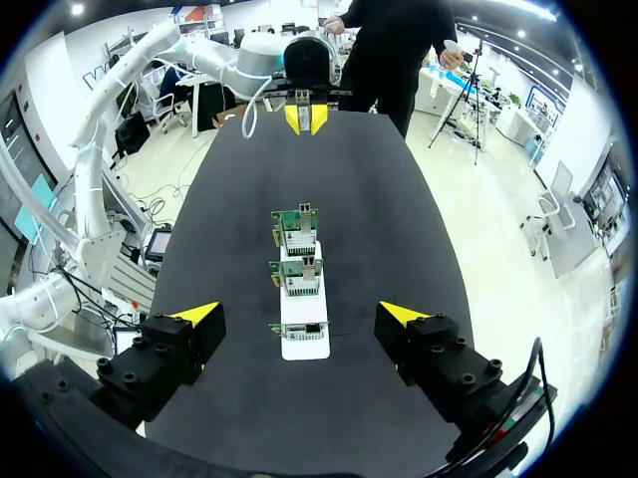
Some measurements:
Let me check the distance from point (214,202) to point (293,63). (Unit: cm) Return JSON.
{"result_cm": 37.9}

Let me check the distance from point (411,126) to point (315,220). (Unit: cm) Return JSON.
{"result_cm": 262.3}

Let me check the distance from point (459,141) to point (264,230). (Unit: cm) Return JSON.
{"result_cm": 294.5}

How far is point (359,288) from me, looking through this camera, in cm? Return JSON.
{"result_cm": 37.2}

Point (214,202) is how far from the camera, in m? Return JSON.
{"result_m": 0.496}

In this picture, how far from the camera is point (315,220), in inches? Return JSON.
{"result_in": 12.2}

